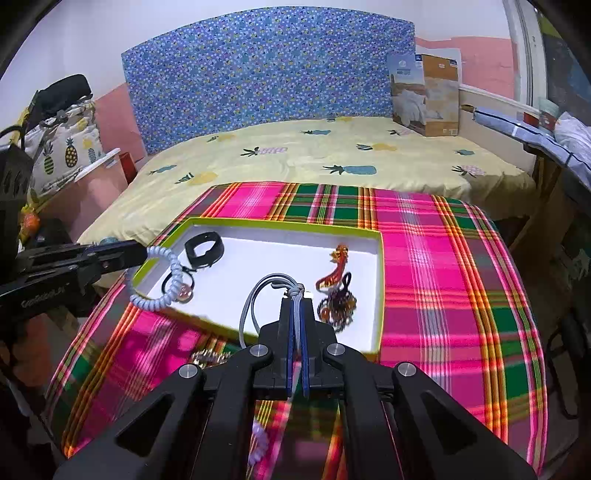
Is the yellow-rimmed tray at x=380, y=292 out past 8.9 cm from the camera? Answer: yes
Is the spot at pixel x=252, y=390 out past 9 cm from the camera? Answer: no
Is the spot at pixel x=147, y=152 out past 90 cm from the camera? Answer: yes
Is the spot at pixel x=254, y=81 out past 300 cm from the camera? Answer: no
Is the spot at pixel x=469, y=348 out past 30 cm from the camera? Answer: no
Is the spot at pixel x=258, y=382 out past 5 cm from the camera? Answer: yes
